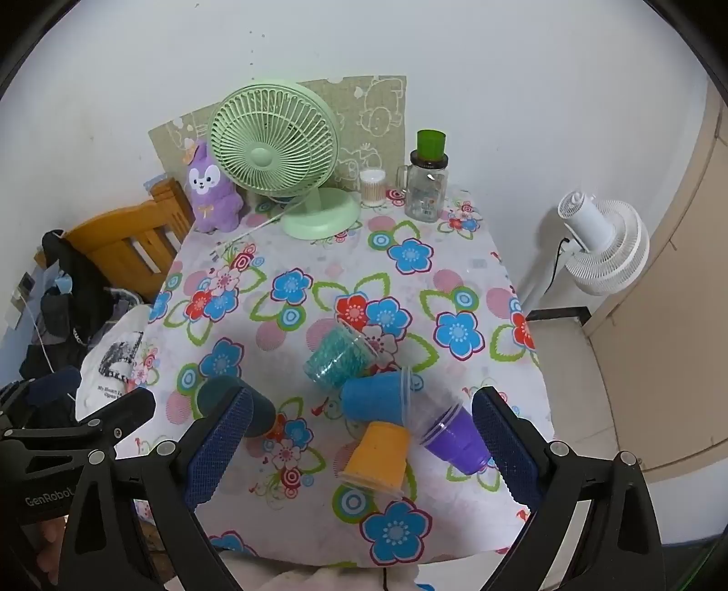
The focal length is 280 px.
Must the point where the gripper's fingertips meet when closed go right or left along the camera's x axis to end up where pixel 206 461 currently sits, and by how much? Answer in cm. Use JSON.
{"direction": "left", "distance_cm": 5.0}

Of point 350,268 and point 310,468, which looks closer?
point 310,468

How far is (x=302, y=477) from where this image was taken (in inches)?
12.02

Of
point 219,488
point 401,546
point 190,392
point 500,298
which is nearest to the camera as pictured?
point 401,546

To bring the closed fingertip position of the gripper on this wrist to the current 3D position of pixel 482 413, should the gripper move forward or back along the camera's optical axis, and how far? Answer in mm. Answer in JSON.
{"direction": "back", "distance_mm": 29}

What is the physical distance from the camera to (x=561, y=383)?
1031 millimetres

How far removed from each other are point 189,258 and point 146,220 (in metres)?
0.248

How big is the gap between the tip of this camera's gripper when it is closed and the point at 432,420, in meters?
0.251

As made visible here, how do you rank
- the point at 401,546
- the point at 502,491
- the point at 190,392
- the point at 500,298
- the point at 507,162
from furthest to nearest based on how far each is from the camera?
the point at 507,162 > the point at 500,298 > the point at 190,392 > the point at 502,491 > the point at 401,546

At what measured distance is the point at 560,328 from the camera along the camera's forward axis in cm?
117.3

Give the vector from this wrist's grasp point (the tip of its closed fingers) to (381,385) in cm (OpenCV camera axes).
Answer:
(2.0, 4.7, 17.8)

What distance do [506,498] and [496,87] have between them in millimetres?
737

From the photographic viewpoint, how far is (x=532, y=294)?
775mm

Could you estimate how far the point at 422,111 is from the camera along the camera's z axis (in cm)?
47.1

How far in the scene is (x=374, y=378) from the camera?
0.320 meters

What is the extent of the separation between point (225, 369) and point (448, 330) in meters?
0.350

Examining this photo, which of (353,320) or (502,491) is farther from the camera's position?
(353,320)

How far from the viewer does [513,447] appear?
7.3 centimetres

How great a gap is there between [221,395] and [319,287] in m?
0.259

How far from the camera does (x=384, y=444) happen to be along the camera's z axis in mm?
277

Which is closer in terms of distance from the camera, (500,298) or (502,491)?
(502,491)

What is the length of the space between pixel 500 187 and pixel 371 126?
371mm

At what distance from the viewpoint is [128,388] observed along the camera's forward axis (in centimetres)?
37.4

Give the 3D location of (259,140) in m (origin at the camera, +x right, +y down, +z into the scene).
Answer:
(-0.146, -0.242, 0.324)

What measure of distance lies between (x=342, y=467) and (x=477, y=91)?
719mm

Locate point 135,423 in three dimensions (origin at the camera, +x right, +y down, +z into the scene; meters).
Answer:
(-0.113, 0.056, 0.097)

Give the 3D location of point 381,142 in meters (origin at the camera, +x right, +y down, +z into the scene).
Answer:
(0.043, -0.372, 0.535)
